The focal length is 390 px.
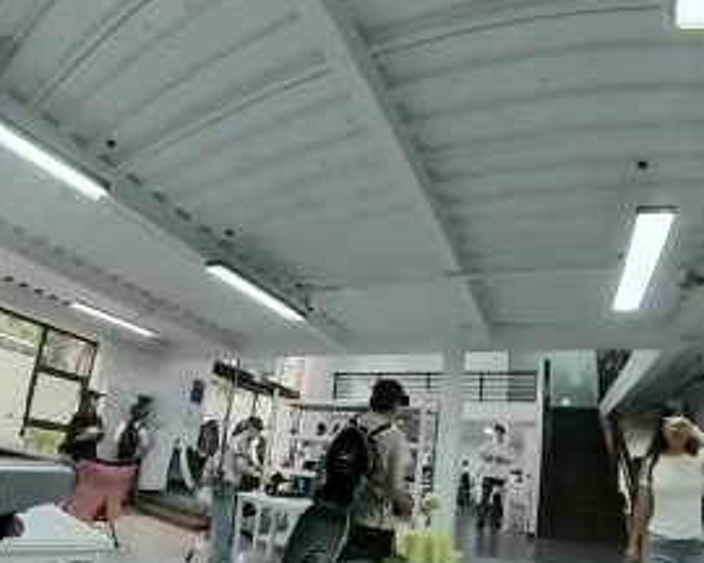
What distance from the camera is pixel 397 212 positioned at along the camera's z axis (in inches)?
108.52

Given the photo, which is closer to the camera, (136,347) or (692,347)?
(692,347)

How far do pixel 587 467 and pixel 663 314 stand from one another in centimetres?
229.1

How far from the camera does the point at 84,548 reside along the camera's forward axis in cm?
96.6

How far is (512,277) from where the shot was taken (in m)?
3.281

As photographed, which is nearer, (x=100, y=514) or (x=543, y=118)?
(x=543, y=118)

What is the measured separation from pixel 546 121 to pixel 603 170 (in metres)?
0.509

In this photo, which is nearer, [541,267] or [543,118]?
[543,118]

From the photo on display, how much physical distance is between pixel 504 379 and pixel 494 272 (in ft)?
8.508

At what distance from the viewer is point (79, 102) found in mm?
2049

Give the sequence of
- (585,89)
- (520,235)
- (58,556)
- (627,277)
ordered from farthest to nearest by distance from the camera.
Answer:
1. (520,235)
2. (627,277)
3. (585,89)
4. (58,556)

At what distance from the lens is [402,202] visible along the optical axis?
2651mm

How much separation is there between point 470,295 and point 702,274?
1.765 meters

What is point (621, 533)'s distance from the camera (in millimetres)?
3576

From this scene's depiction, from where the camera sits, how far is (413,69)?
5.821 feet

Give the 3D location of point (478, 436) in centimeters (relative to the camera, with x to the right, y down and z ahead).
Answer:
(163.7, 196.1, 462.3)

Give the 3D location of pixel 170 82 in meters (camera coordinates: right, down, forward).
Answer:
(-0.929, -1.061, 1.947)

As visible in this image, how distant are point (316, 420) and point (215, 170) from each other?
9.577ft

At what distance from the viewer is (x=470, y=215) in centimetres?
265.7

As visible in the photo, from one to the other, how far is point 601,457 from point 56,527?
18.209 feet

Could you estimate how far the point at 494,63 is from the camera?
5.467 feet

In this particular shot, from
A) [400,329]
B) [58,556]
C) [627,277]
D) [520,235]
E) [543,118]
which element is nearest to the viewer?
[58,556]

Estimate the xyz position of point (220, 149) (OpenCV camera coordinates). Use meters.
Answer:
(-0.798, -0.819, 2.395)
